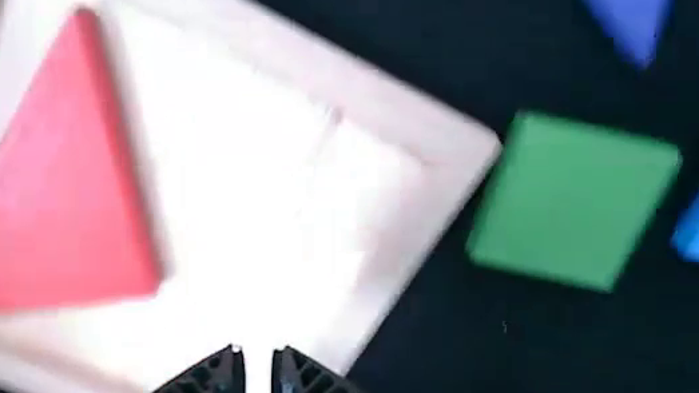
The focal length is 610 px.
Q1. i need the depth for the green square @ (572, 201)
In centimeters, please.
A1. Approximately 14 cm

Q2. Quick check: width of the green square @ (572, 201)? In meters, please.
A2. Approximately 0.04 m

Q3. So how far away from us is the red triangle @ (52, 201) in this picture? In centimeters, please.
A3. Approximately 15 cm

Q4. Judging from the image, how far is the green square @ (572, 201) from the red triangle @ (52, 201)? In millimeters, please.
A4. Approximately 124 mm

